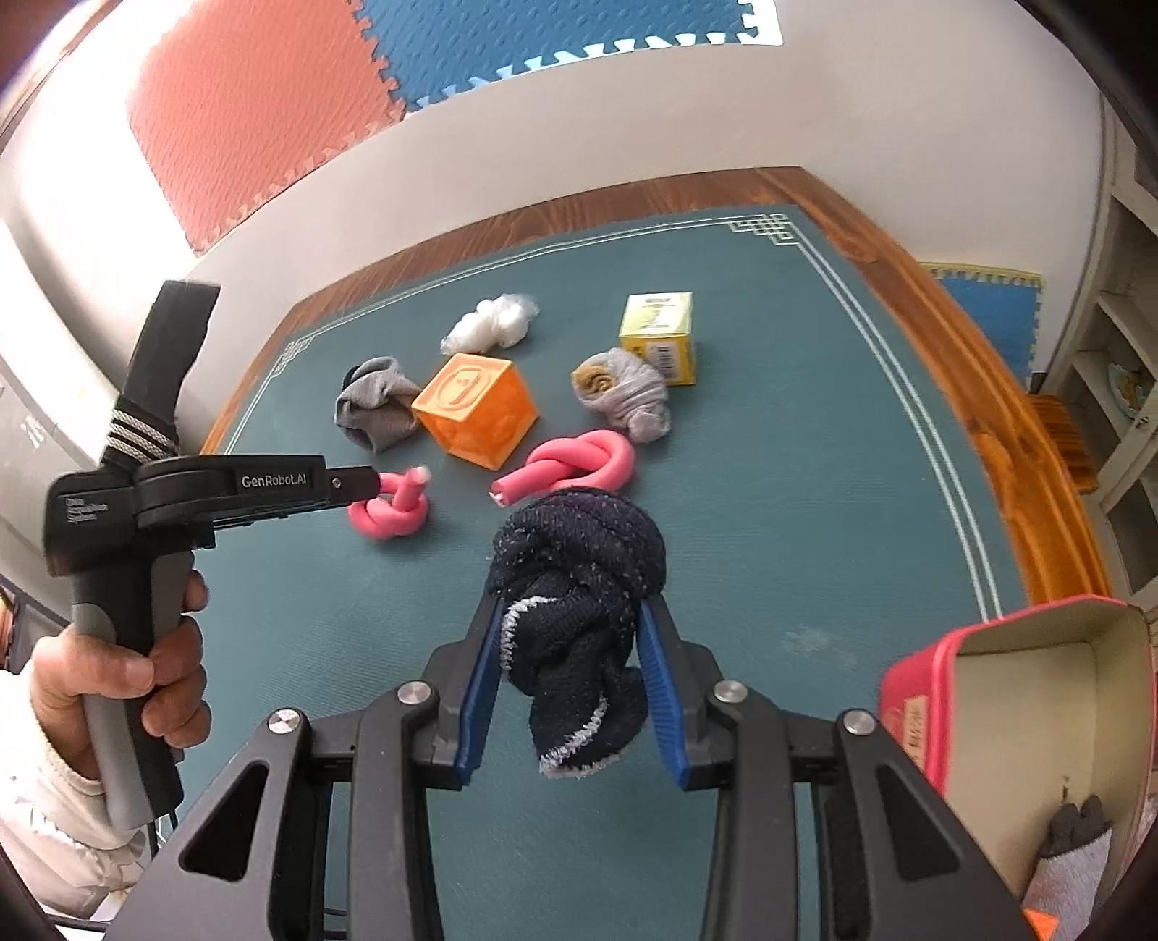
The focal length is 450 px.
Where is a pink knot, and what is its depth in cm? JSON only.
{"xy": [601, 452], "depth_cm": 25.9}
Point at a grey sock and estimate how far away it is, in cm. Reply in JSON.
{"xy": [375, 399], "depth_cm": 31.3}
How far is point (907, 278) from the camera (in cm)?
30.2
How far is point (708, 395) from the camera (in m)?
0.284
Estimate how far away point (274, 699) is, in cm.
24.8
